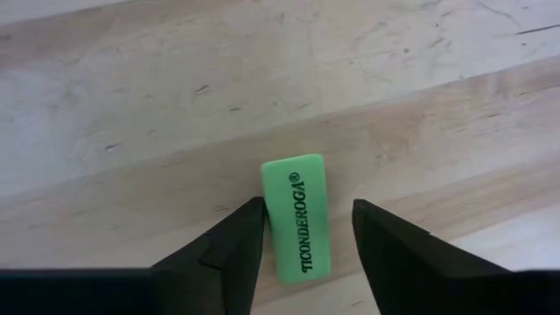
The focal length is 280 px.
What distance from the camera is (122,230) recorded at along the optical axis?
95mm

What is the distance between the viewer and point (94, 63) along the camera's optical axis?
76 mm

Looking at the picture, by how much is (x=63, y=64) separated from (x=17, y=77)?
0.039 feet

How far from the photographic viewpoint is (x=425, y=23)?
0.087m

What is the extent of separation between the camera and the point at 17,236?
0.090 metres

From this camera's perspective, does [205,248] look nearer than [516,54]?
Yes

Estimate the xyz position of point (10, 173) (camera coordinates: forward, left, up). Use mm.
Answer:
(82, 80, -4)

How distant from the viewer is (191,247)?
6.8 centimetres

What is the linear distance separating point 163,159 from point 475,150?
0.373 feet

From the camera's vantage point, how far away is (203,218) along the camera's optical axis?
99 millimetres

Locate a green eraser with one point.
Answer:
(297,217)

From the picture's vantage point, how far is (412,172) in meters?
0.107

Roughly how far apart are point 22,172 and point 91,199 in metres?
0.019

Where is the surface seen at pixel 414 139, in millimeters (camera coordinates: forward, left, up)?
(102, -48, 7)

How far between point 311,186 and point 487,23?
0.257 ft

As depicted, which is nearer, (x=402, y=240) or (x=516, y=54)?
(x=402, y=240)

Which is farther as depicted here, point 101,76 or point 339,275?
point 339,275

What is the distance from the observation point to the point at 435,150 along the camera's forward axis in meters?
0.105
